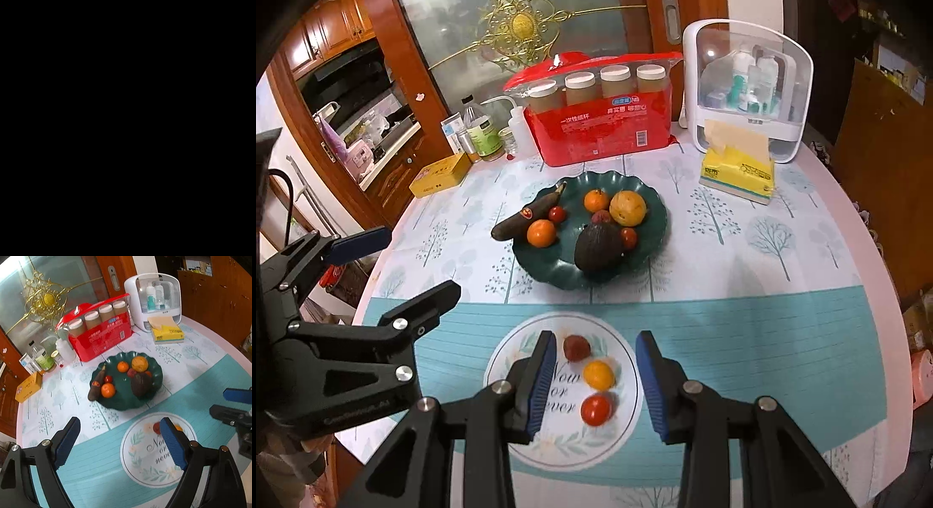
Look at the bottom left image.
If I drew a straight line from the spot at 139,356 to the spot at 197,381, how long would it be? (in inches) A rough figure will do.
8 in
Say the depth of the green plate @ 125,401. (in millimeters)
350 mm
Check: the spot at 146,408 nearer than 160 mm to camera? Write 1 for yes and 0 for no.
0
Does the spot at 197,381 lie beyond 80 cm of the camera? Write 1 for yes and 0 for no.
0
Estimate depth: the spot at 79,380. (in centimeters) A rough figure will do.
45 cm
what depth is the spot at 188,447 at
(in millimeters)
67 mm
